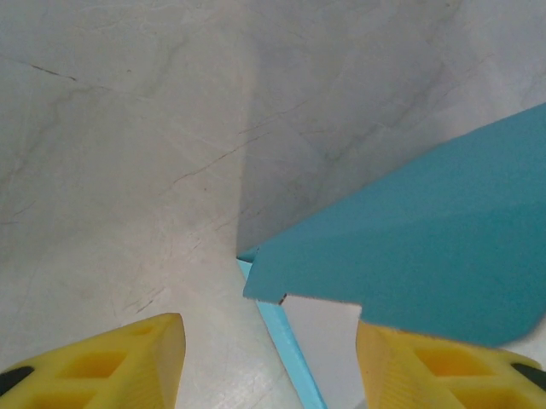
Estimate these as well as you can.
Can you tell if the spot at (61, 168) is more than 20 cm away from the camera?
Nope
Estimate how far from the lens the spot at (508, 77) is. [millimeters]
Depth: 321 mm.
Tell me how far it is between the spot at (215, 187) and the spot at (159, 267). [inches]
About 1.9 in.
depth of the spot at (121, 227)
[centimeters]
15.6 cm from the camera.
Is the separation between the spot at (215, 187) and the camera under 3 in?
Nope
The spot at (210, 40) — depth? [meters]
Close to 0.183 m.
